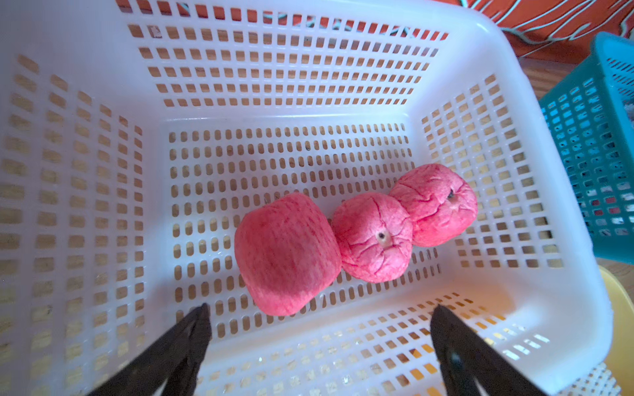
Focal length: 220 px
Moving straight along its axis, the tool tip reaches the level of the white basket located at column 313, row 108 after 0.18m.
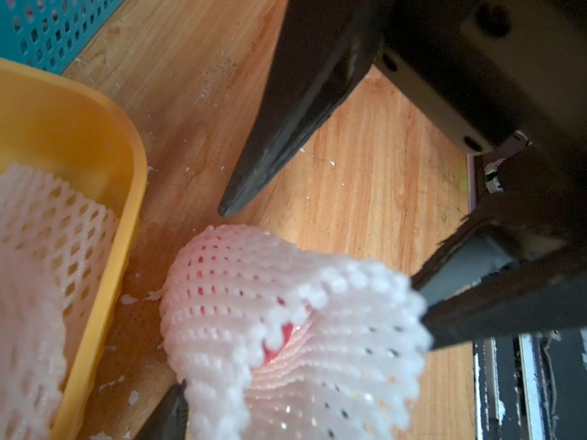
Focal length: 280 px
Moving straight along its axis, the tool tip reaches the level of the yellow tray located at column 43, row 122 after 0.10m.
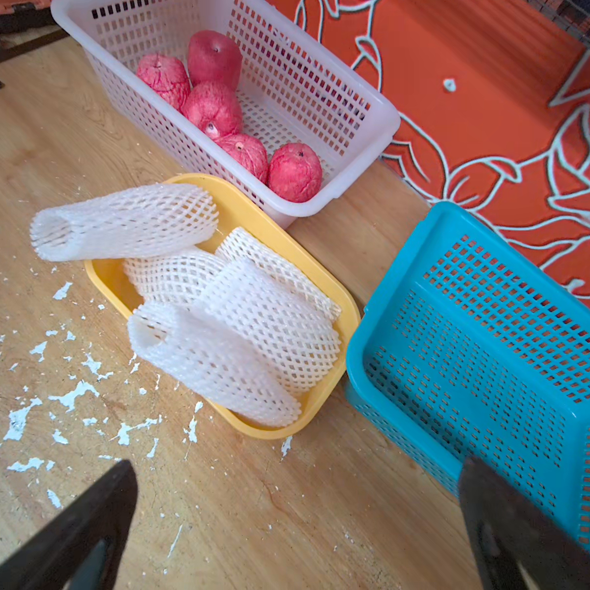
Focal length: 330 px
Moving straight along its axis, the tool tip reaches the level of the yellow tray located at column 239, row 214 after 0.29m.
